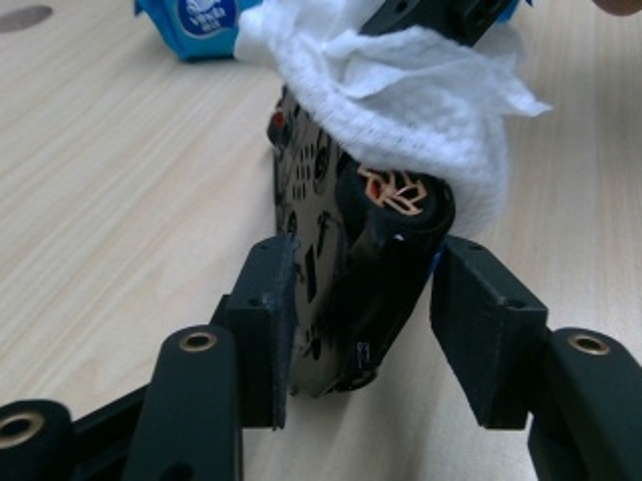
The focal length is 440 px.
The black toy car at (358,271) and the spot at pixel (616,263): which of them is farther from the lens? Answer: the spot at pixel (616,263)
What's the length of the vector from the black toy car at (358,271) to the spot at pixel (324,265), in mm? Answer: 13 mm
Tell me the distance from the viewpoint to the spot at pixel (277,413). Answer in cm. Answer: 7.7 cm
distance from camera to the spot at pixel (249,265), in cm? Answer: 8.5 cm
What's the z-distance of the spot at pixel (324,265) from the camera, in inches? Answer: 3.5 in
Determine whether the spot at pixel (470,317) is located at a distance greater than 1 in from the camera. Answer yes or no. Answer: yes
